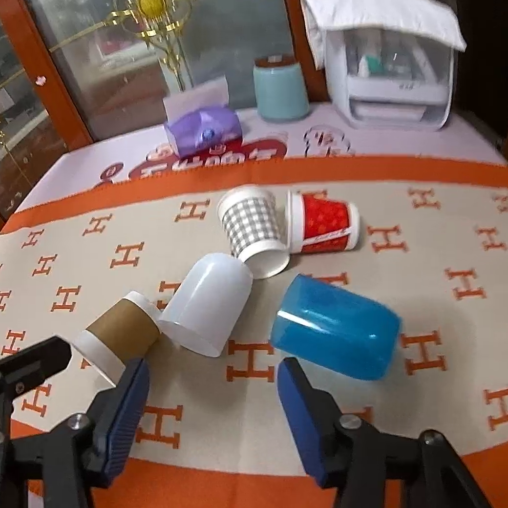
Q1. If depth is the z coordinate along the optical axis, pointing away from the lens, is the depth of the purple tissue pack higher than that of the white cup seen at (200, 318)?
A1. Yes

Q2. If the aim is to nudge the purple tissue pack so it ends up further from the blue translucent cup seen at (343, 331), should the gripper contact the purple tissue pack on its right or left side from the camera's perspective?
A2. Right

Q3. From the camera's view, which of the two is not the rightmost: the white cup seen at (200, 318) or the blue translucent cup seen at (343, 331)?
A3. The white cup

Q4. Using a heat-style depth colormap where near is light and far is dark, would the blue translucent cup seen at (343, 331) or the purple tissue pack be the darker patch? Answer the purple tissue pack or the blue translucent cup seen at (343, 331).
A4. The purple tissue pack

